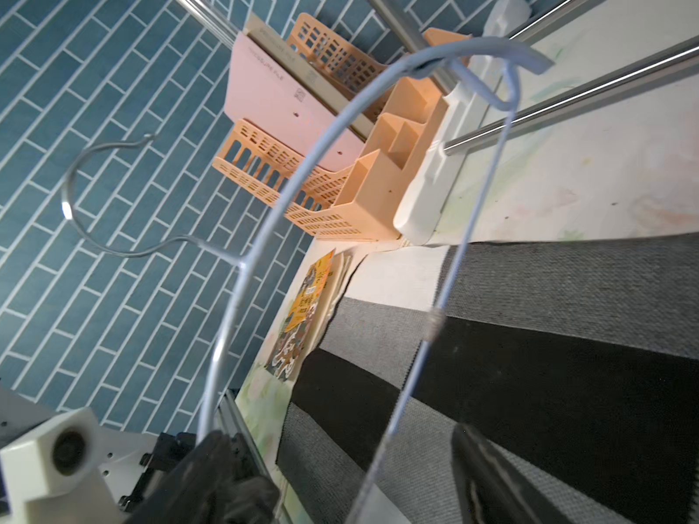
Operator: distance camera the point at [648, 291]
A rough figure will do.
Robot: About 18 cm.
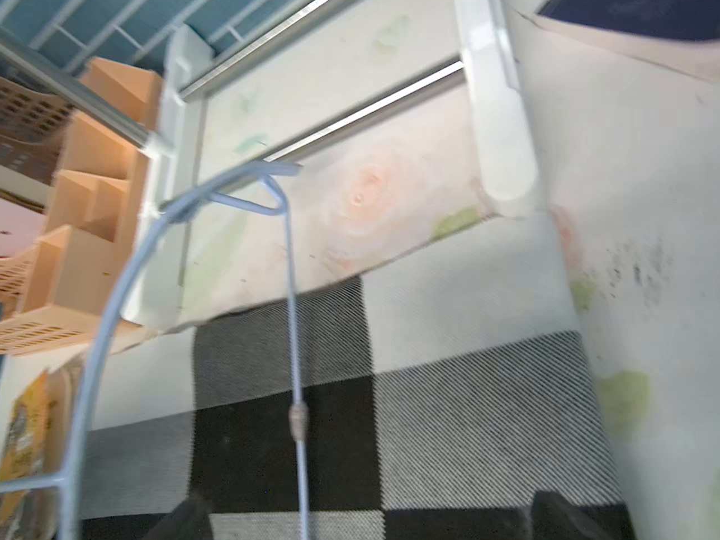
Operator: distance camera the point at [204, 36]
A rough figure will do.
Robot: About 56 cm.
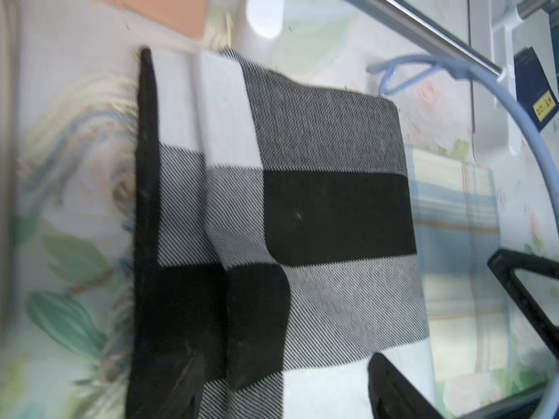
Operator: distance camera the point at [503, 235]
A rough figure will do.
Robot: About 36 cm.
